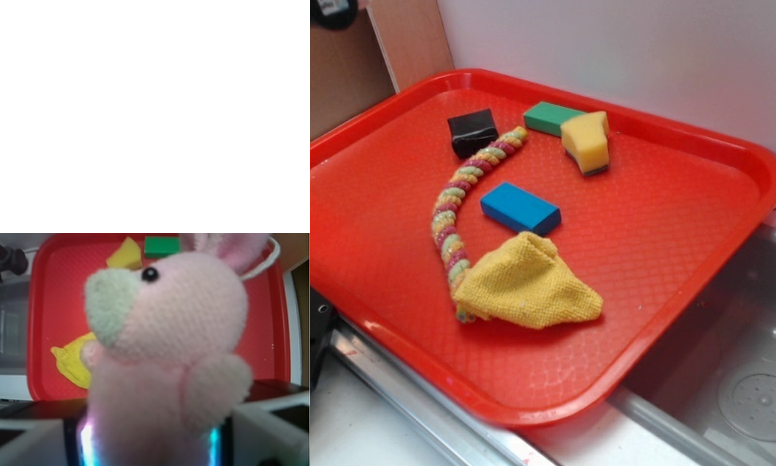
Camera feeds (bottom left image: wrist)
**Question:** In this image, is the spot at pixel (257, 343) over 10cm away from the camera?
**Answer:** Yes

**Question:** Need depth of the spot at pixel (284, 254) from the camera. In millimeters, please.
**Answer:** The camera is 225mm from the spot at pixel (284, 254).

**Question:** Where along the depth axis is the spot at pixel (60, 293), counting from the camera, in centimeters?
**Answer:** About 28.0cm.

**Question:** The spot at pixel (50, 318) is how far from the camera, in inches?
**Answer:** 11.0in from the camera.

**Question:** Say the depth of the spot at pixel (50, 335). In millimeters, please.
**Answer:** The spot at pixel (50, 335) sits about 278mm away.

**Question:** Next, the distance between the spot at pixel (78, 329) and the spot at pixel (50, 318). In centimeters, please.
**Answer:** Close to 5.9cm.

